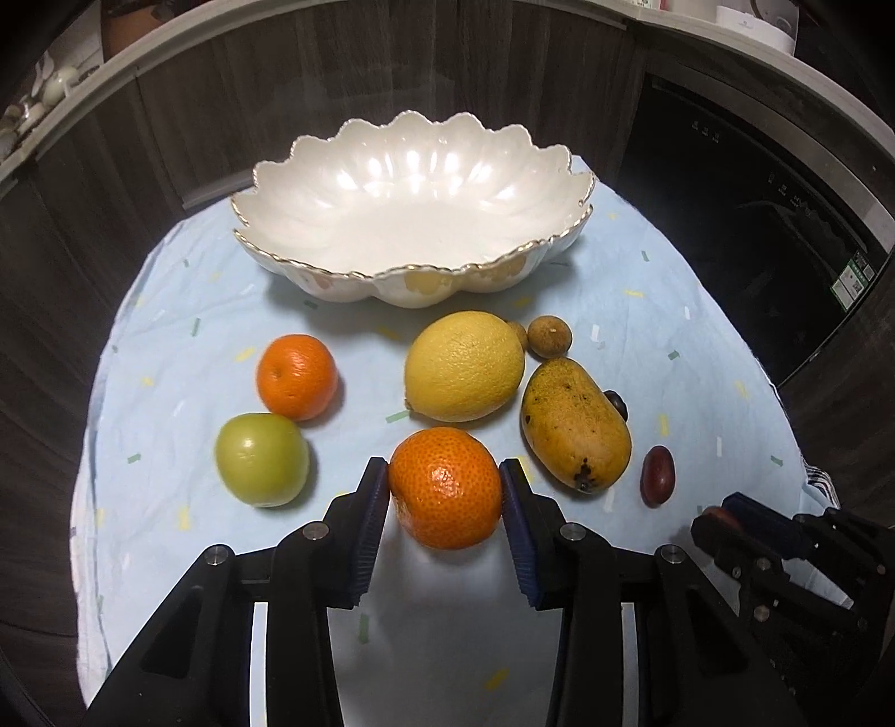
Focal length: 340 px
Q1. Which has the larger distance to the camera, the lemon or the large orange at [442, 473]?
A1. lemon

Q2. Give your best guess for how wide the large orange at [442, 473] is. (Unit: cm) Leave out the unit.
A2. 3.5

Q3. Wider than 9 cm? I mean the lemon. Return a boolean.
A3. False

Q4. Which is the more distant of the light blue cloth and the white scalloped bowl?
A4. white scalloped bowl

